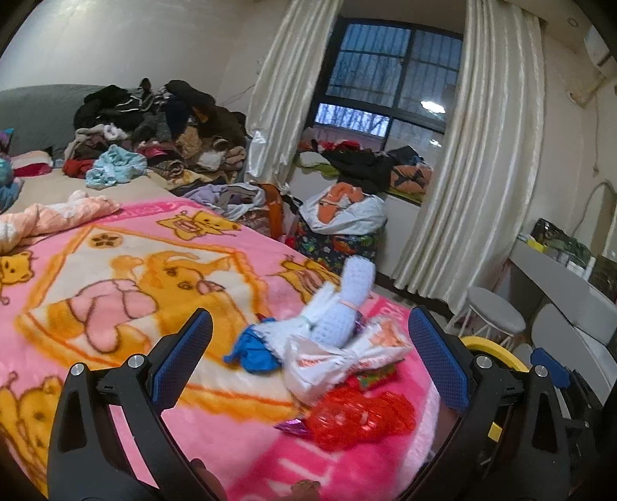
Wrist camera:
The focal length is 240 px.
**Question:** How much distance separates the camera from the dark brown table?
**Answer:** I can't tell, because I don't see any dark brown table.

**Question:** Estimate the distance between the camera and the spot at pixel [377, 263].
**Answer:** 5.6 ft.

**Question:** Find a crumpled blue scrap and give the pixel.
**Answer:** [255, 351]

**Question:** Locate a white plastic bag and estimate the distance from the camera (feet).
**Answer:** [339, 359], 0.8 ft

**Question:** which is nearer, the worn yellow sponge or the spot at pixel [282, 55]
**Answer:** I can't answer that: there isn't a worn yellow sponge in the photo.

**Question:** Is a shiny red crinkled wrapper in the frame? True or false?
**Answer:** True.

